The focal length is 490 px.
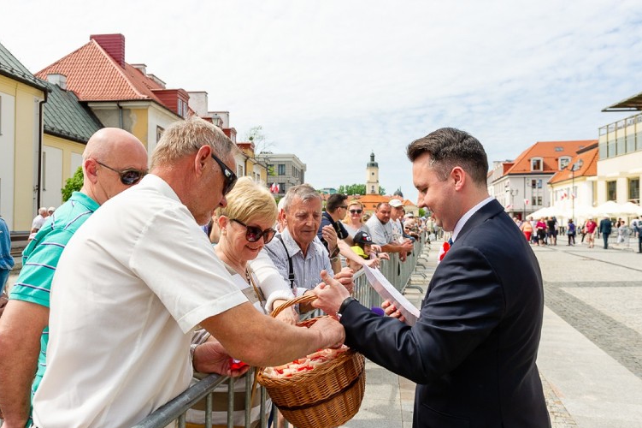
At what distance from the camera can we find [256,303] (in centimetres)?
263

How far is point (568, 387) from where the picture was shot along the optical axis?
17.3 ft

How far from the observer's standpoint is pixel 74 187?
66.2ft

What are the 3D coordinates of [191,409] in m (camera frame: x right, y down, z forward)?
(-0.54, 0.82, 2.06)

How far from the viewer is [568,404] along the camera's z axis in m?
4.77

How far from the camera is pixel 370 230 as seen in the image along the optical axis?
8.57 metres

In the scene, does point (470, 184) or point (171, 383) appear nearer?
point (171, 383)

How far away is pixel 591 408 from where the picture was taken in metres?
4.69

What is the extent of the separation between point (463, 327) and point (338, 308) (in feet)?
1.69

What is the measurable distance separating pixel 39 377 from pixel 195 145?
46.6 inches

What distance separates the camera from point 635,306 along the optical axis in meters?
10.4

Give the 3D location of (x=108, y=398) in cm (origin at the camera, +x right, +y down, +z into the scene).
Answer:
(-58, 50, 133)

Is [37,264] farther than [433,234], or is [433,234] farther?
[433,234]

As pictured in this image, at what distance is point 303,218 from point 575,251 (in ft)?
101

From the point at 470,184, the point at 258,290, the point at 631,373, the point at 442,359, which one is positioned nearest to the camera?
the point at 442,359

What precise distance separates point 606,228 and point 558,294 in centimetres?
2306

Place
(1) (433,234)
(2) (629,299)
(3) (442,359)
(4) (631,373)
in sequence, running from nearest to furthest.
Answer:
(3) (442,359) → (4) (631,373) → (2) (629,299) → (1) (433,234)

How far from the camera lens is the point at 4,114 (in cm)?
2032

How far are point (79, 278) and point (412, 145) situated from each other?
1427 mm

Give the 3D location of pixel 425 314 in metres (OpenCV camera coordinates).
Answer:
(0.39, 0.37, 1.83)

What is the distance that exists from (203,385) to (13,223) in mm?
22884

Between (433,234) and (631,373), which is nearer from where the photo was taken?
(631,373)

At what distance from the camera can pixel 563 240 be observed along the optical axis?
46893 millimetres
